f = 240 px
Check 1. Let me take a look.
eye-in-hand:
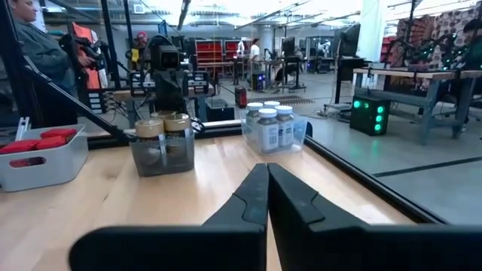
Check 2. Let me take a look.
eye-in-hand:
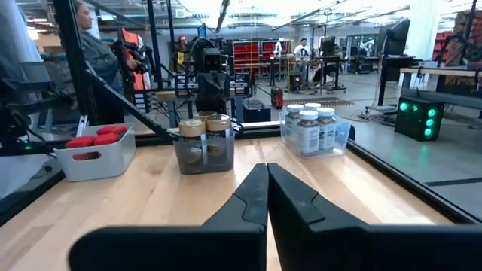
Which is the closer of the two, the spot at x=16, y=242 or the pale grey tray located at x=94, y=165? the spot at x=16, y=242
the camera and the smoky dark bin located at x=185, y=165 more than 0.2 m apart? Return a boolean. true
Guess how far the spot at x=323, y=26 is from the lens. 4.75 m
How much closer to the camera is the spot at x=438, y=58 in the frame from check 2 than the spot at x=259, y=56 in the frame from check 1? 2.00 m
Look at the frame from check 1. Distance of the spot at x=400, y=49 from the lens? 3.27 m
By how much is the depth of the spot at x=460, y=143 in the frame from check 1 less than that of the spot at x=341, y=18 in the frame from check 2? 1.73 m
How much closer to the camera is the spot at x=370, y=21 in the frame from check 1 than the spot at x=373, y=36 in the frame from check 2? 1.26 m
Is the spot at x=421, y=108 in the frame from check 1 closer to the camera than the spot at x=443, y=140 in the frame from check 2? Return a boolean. false
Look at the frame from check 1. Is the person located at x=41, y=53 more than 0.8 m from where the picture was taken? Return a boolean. true
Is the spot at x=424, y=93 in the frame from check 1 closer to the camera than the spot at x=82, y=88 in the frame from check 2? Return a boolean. false
